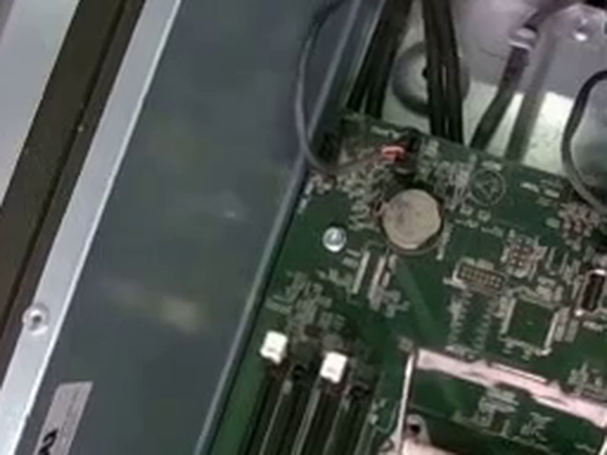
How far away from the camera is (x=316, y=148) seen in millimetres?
327

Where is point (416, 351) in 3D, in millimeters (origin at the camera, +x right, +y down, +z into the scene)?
(38, 42, 313)

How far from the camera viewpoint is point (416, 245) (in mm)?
313

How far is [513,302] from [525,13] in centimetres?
10.8

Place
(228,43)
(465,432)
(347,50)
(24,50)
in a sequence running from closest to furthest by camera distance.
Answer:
(228,43) < (465,432) < (347,50) < (24,50)

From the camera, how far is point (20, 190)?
18.7 cm

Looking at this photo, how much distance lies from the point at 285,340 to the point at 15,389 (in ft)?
0.43

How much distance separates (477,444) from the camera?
30.4 cm

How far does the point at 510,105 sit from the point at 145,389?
162 mm

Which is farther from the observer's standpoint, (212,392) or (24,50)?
(24,50)

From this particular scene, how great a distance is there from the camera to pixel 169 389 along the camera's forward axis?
0.28 m

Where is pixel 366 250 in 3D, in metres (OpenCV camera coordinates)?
(0.022, 0.008, 0.323)

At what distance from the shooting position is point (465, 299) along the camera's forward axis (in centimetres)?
31.2

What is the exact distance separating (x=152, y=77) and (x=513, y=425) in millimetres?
178

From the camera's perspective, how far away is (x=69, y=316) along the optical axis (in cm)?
18.6

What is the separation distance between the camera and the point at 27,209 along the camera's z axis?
0.612 feet

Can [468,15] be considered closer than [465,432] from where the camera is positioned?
No

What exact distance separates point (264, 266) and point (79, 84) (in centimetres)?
14.4

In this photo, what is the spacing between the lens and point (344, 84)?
34.1cm

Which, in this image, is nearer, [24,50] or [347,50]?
[347,50]

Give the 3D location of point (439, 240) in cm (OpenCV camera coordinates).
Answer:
(4.6, 0.4, 31.7)

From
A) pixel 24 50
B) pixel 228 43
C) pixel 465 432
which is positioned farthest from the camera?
pixel 24 50

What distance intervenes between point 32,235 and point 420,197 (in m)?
0.16
